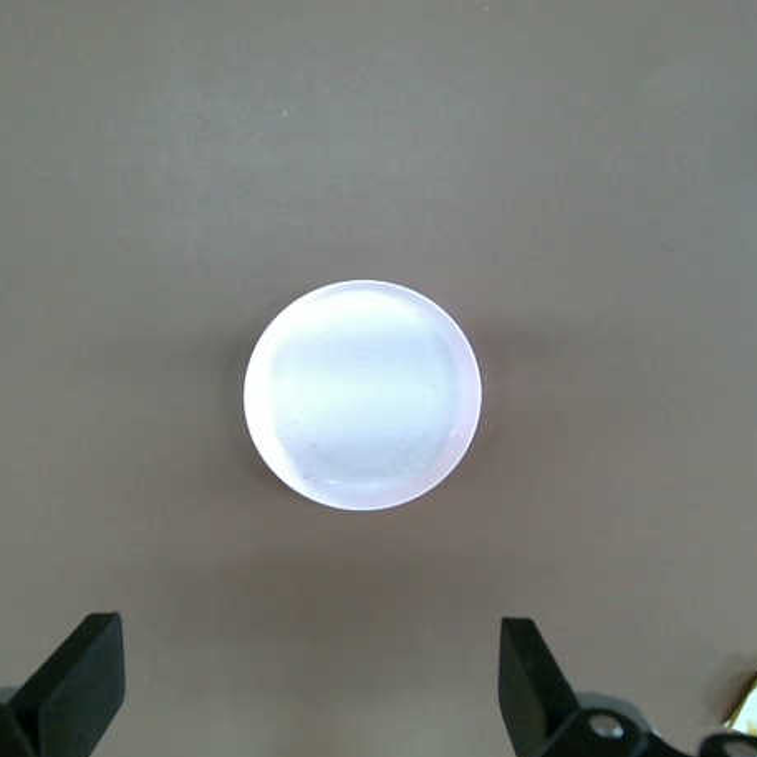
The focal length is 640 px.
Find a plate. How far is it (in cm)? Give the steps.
Pixel: (361, 398)
Edge pixels: (281, 313), (445, 477)
Apparent size = √((445 − 281)² + (477 − 313)²) = 232 px
Actual size ≈ 18.5 cm
Depth = focal length × actual size ÷ apparent size = 640 × 18.5 ÷ 232 = 51.0 cm
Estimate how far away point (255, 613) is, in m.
0.566
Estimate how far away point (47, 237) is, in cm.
48.2
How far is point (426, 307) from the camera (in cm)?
48.9
